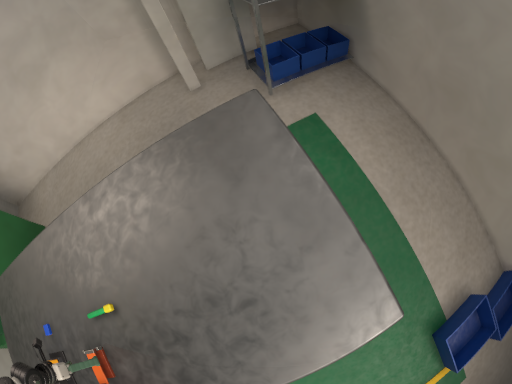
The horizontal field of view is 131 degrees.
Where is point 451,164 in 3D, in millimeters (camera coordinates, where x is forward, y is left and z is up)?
(1294, -1562, 220)

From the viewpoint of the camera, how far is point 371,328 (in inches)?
17.68

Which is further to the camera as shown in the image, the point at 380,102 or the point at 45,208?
the point at 45,208

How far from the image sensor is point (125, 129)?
196.8cm

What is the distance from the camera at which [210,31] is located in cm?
166.3

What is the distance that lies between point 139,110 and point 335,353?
97.79 inches

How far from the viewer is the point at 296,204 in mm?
596

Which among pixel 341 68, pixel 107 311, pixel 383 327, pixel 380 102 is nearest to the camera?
pixel 383 327

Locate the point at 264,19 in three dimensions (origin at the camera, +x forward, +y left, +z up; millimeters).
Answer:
(1983, -95, 1932)

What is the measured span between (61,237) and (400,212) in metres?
1.923

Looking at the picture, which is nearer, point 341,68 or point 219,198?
point 219,198

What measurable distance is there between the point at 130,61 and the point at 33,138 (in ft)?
4.871

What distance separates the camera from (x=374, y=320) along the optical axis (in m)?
0.455

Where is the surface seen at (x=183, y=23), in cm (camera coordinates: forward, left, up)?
(165.6, 70.3, 163.4)

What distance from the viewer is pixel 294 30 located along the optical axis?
211.7cm

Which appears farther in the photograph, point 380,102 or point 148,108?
point 148,108

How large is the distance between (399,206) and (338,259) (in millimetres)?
1098

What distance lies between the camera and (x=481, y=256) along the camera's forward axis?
3.404ft

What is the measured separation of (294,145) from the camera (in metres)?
0.658

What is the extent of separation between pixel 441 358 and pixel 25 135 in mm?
4355

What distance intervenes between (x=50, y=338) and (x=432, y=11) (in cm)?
270.5

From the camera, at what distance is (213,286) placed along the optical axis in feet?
1.820

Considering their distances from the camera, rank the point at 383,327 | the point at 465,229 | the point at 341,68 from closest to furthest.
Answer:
1. the point at 383,327
2. the point at 465,229
3. the point at 341,68
